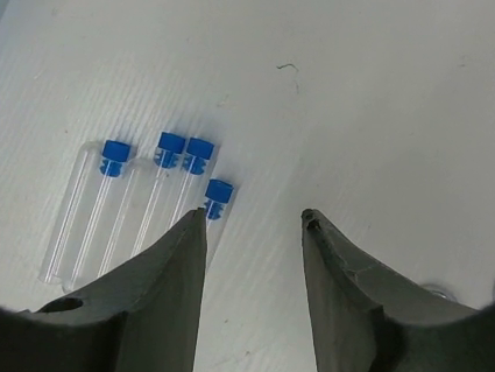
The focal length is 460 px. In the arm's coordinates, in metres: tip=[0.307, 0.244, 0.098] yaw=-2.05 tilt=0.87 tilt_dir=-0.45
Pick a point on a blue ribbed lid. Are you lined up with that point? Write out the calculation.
Blue ribbed lid: at (198, 147)
Spot straight below the gripper: (259, 196)
Error right in the picture ≈ -0.030 m
Error up in the picture ≈ 0.025 m
Picture right, in the arm's axes = (cos(yaw), sin(yaw)) = (cos(-2.05), sin(-2.05)) = (-0.461, -0.887)
Picture up, in the arm's axes = (-sin(yaw), cos(yaw)) = (0.887, -0.461)
Move = error right × picture right + error up × picture up = -0.030 × (-0.461, -0.887) + 0.025 × (0.887, -0.461) = (0.036, 0.015) m
Target = tip + move = (0.307, 0.244) + (0.036, 0.015) = (0.343, 0.259) m
Distance to move = √(0.036² + 0.015²) = 0.039 m
Lined up (within 0.02 m)? 0.039 ≥ 0.02, so no
